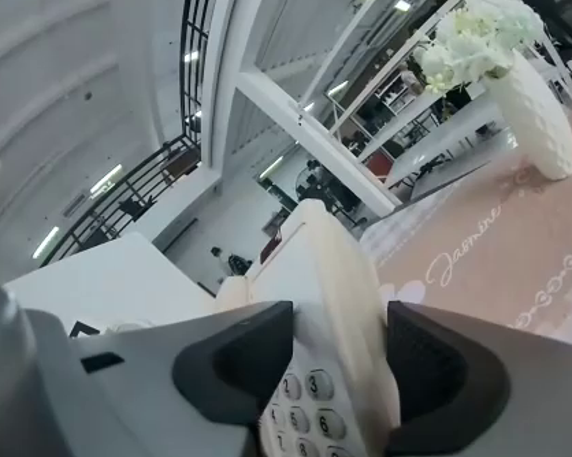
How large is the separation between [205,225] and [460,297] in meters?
5.035

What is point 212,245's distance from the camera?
4.756 metres

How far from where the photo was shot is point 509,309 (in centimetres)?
13.6

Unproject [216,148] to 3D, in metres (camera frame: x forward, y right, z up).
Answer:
(3.456, -1.239, 1.341)

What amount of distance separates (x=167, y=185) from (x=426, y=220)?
468.4 centimetres

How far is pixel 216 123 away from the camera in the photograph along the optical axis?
114.07 inches

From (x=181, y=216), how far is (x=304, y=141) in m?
2.976

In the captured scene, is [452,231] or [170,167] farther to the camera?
[170,167]

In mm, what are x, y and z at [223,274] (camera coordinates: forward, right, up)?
(4644, -1378, -1007)

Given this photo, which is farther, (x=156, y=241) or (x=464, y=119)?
(x=156, y=241)

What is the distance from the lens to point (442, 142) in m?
1.341

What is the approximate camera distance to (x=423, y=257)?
32.5 cm

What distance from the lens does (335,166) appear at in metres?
2.095

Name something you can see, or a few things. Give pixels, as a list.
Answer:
- keypad (312,435)

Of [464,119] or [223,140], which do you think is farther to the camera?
[223,140]

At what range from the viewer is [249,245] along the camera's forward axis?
4992 mm

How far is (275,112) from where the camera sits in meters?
2.040

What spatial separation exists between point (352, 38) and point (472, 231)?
187.3 centimetres
